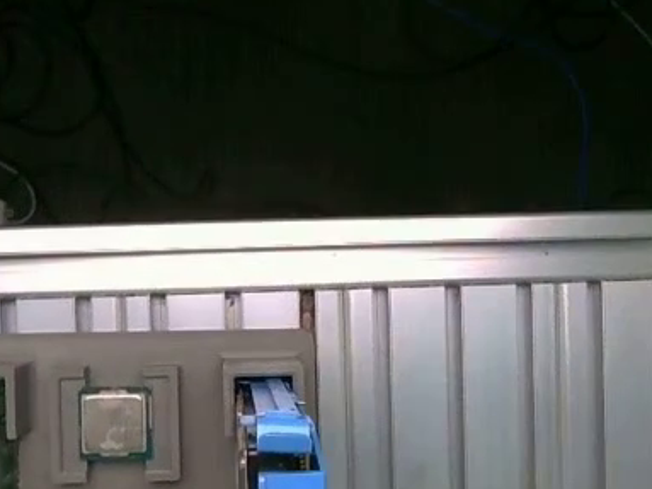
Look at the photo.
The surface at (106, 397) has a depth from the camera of 0.33 m.
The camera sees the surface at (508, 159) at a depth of 1.25 m.
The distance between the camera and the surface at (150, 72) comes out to 1.19 m.
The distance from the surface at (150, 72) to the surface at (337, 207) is 0.41 m.
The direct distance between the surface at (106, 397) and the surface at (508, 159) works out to 1.05 m.
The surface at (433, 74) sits 1.24 m from the camera.
